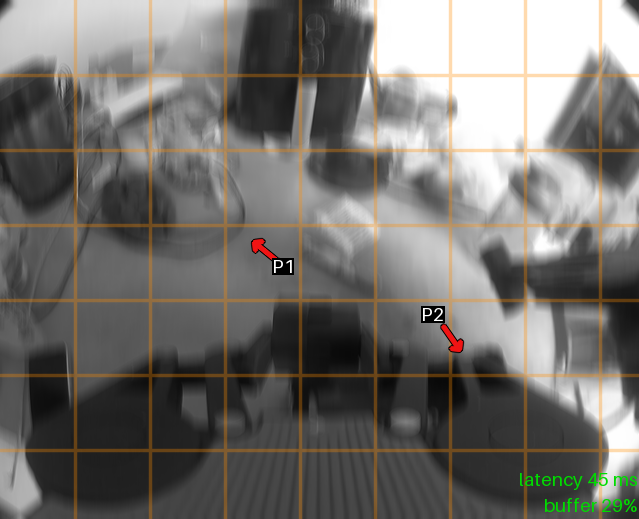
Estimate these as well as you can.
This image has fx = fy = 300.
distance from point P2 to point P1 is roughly 12.5 in
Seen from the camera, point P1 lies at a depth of 15.9 in.
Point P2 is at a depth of 14.0 in.
